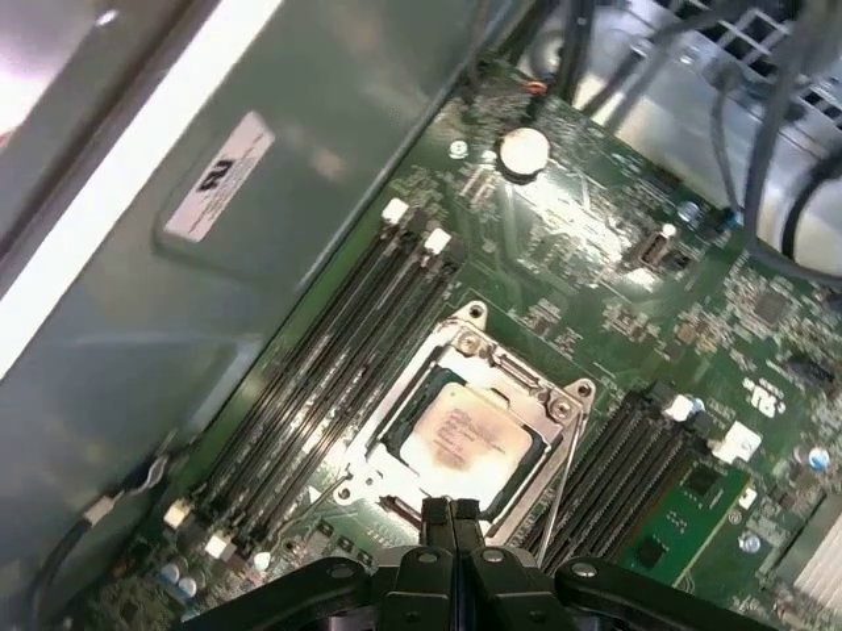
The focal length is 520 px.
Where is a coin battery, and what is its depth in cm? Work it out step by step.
Location: (525, 150)
Edge pixels: (501, 174), (542, 133)
Size in pixels = √((542 - 501)² + (174 - 133)²) = 58 px
Real size ≈ 2.3 cm
Depth = focal length · real size / size in pixels = 520 · 2.3 / 58 = 20.6 cm
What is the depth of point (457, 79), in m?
0.22
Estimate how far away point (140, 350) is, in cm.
13.2
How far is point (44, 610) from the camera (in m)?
0.17
